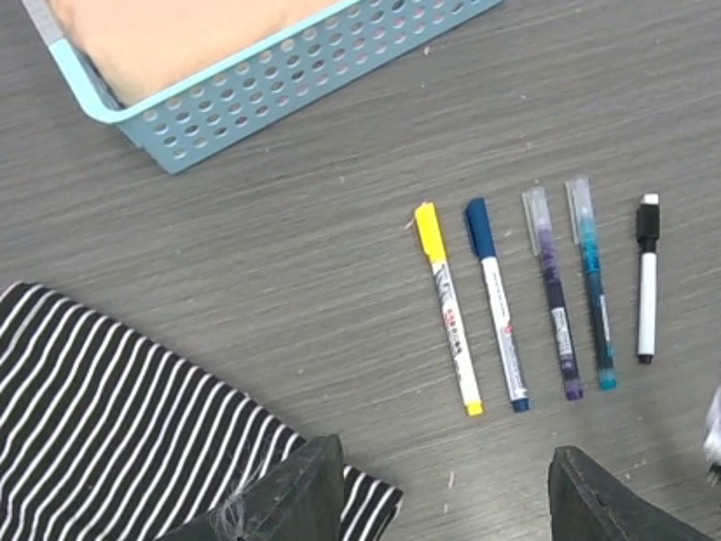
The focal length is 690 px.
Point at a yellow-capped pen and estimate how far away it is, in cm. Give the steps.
Location: (426, 215)
Endpoints: (422, 205), (474, 413)
Apparent size = sqrt((474 - 422)^2 + (413 - 205)^2) = 214 px
True size ≈ 13.8 cm
Depth = focal length * true size / apparent size = 690 * 13.8 / 214 = 44.5 cm
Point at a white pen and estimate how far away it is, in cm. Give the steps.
Location: (648, 229)
Endpoints: (647, 194), (647, 363)
Apparent size = 363 - 194 = 169 px
True size ≈ 11.1 cm
Depth = focal length * true size / apparent size = 690 * 11.1 / 169 = 45.3 cm
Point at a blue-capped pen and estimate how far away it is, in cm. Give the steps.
Location: (477, 220)
Endpoints: (472, 201), (525, 411)
Apparent size = sqrt((525 - 472)^2 + (411 - 201)^2) = 217 px
True size ≈ 13.9 cm
Depth = focal length * true size / apparent size = 690 * 13.9 / 217 = 44.2 cm
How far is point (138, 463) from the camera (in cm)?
40.7
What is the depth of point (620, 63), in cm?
47.3
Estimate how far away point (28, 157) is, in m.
0.458
